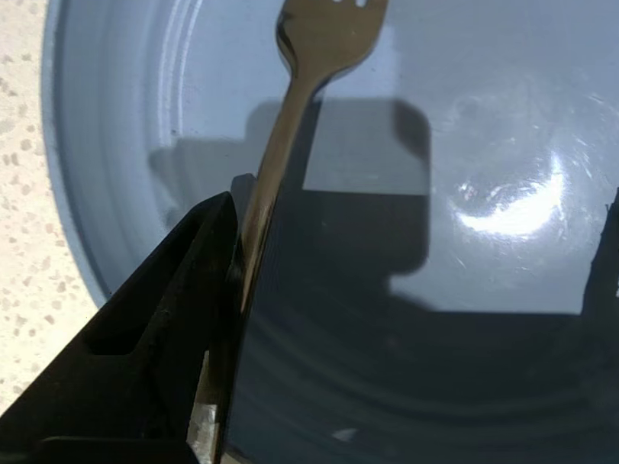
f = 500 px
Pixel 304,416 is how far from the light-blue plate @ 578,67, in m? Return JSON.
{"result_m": 0.118}
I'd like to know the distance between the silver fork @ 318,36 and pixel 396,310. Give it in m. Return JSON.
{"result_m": 0.076}
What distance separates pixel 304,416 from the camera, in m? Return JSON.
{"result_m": 0.136}
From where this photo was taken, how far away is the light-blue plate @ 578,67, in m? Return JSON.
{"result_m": 0.121}
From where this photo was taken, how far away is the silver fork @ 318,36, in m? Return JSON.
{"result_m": 0.131}
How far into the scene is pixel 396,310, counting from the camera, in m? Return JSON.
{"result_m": 0.134}
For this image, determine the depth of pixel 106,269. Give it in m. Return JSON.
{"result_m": 0.134}
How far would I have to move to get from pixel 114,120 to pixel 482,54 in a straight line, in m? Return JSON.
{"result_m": 0.097}
